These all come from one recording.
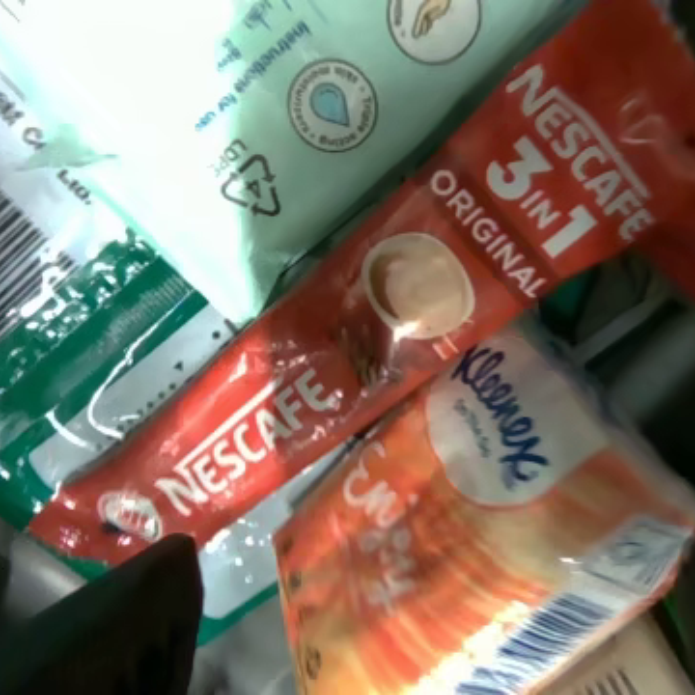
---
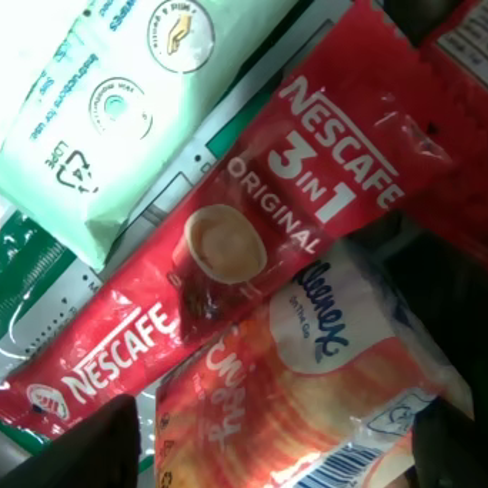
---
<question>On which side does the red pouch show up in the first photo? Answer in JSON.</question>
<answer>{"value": "right"}</answer>
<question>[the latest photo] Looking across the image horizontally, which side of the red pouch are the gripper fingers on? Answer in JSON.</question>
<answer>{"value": "left"}</answer>
